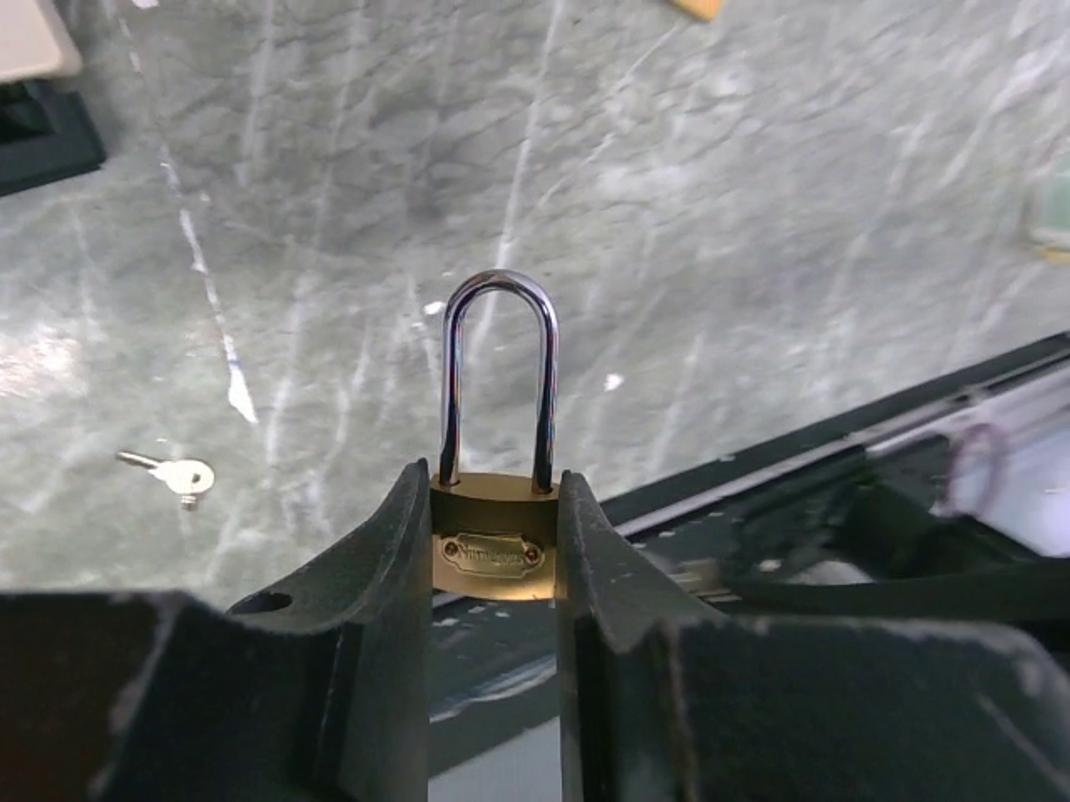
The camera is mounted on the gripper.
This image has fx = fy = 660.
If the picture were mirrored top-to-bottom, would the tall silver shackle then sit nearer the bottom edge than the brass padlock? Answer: Yes
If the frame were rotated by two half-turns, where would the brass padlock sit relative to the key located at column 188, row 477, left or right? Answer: Right
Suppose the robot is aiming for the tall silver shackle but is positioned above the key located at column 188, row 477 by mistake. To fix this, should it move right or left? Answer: Right
